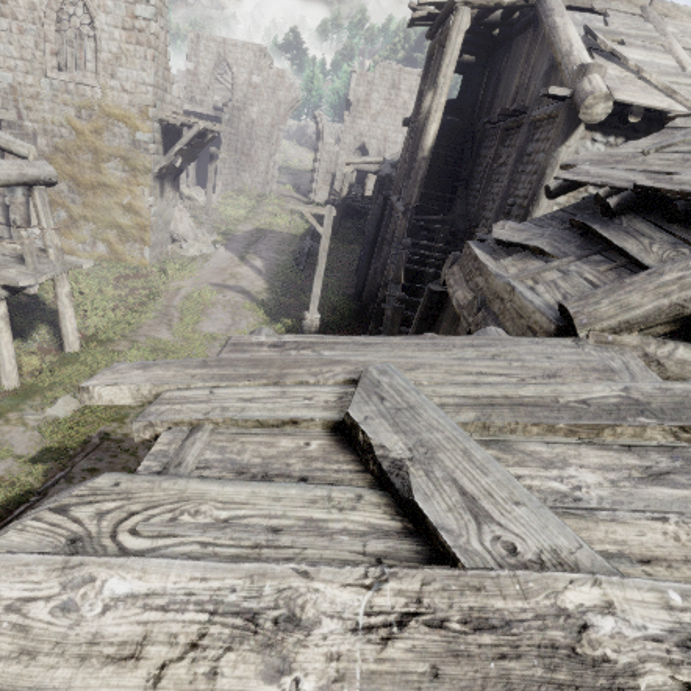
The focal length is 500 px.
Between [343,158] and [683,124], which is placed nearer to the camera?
[683,124]

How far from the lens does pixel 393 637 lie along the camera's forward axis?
127cm

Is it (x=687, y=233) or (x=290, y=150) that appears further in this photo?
(x=290, y=150)

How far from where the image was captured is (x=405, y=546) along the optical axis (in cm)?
170

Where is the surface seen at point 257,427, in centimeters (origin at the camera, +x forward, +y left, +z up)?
(254, 46, -43)

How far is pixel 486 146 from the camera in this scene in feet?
56.3

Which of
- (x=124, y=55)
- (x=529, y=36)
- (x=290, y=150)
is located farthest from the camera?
(x=290, y=150)

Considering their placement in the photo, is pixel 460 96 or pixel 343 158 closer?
pixel 460 96

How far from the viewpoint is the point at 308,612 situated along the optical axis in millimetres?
1339

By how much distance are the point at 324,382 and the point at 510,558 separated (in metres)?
1.66

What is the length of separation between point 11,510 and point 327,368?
7.78 m

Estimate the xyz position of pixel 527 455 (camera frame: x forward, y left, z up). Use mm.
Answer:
(2316, -837, -521)

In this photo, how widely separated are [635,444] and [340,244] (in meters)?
31.2

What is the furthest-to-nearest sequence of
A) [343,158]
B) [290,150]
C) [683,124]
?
[290,150]
[343,158]
[683,124]

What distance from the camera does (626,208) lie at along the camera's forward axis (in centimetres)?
601

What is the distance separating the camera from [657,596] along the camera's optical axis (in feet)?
4.57

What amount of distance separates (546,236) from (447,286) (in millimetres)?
1669

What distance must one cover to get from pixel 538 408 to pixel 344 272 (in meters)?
26.2

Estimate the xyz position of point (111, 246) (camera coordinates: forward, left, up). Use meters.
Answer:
(22.71, 10.59, 4.36)

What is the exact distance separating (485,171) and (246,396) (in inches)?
618

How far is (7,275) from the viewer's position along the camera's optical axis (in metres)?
11.3

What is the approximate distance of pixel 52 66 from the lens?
67.1 feet

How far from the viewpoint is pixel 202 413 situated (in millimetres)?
2588
